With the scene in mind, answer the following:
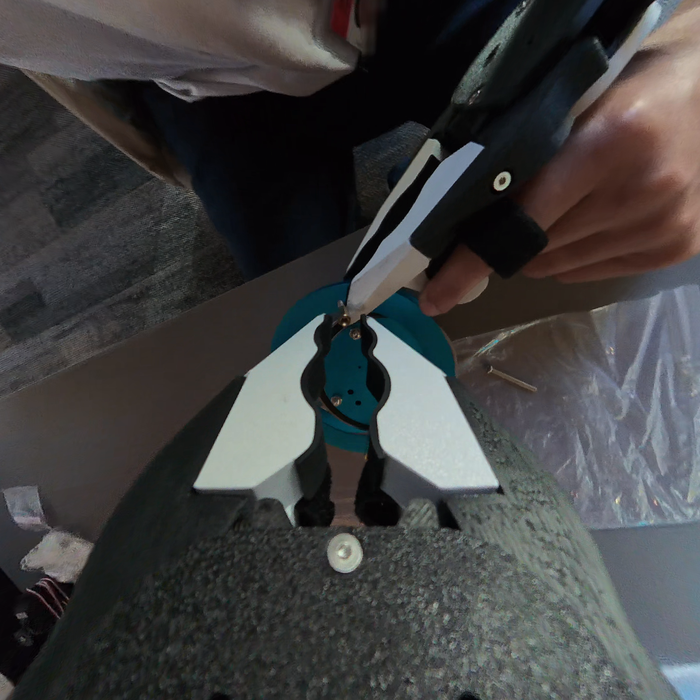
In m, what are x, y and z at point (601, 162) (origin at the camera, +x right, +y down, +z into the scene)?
(0.086, -0.064, 0.101)

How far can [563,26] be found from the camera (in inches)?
3.37

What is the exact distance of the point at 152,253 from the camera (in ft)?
3.394

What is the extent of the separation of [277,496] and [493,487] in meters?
0.048

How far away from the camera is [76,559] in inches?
11.97

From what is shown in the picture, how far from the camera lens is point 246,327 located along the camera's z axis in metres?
0.224

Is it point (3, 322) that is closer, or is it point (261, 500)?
point (261, 500)

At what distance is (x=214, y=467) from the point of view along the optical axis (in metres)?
0.068

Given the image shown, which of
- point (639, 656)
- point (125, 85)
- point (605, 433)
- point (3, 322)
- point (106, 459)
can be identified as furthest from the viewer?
point (3, 322)

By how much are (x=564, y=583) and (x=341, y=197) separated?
37.9 cm

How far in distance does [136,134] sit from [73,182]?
1002 mm

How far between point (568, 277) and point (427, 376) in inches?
4.74

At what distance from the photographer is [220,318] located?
0.739ft

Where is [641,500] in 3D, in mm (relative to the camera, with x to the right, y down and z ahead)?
(212, 109, 214)

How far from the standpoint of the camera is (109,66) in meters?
0.197

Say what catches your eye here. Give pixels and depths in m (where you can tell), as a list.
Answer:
- crumpled clear plastic bag (587, 397)
- loose long screw (509, 378): 0.202 m

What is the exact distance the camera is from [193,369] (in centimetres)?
24.1

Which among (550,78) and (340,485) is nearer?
(550,78)
